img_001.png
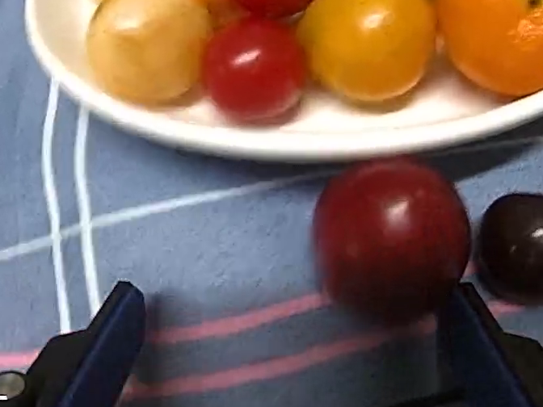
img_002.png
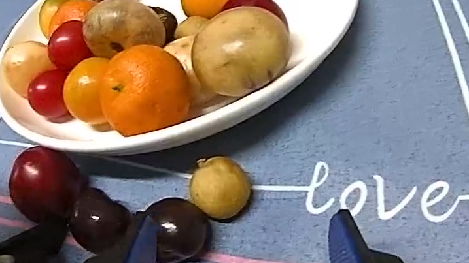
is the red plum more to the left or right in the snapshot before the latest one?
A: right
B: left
A
